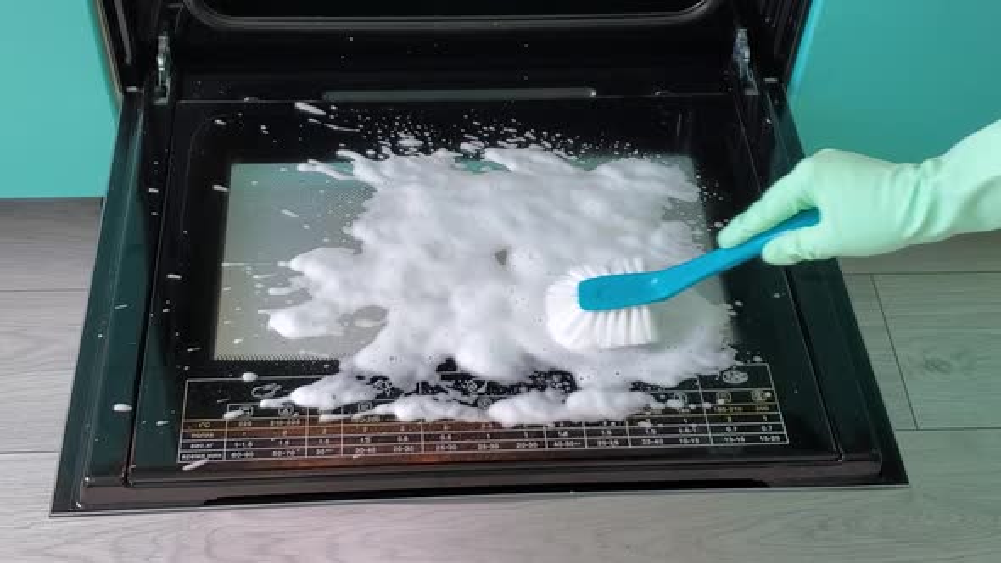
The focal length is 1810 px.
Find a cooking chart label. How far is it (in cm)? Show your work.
Position in the image: (391, 440)
Edges: (182, 429), (782, 419)
Size in the image = √((782 − 182)² + (429 − 419)²) = 600 px
Physical size ≈ 43.5 cm
Distance = focal length × physical size ÷ size in the image = 1810 × 43.5 ÷ 600 = 131.2 cm
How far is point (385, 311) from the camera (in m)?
1.366
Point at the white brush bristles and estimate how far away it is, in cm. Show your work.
Position in the image: (596, 321)
Edges: (547, 304), (655, 326)
Size in the image = √((655 − 547)² + (326 − 304)²) = 110 px
Physical size ≈ 8.3 cm
Distance = focal length × physical size ÷ size in the image = 1810 × 8.3 ÷ 110 = 136.6 cm
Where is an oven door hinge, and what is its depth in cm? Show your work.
Position in the image: (163, 68)
Edges: (162, 102), (163, 33)
Size in the image = √((163 − 162)² + (102 − 33)²) = 69 px
Physical size ≈ 5.6 cm
Distance = focal length × physical size ÷ size in the image = 1810 × 5.6 ÷ 69 = 146.9 cm
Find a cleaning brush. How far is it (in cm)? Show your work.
Position in the image: (638, 289)
Edges: (547, 326), (818, 221)
Size in the image = √((818 − 547)² + (326 − 221)²) = 291 px
Physical size ≈ 21.9 cm
Distance = focal length × physical size ÷ size in the image = 1810 × 21.9 ÷ 291 = 136.2 cm
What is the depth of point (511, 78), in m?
1.503
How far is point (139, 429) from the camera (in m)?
1.294
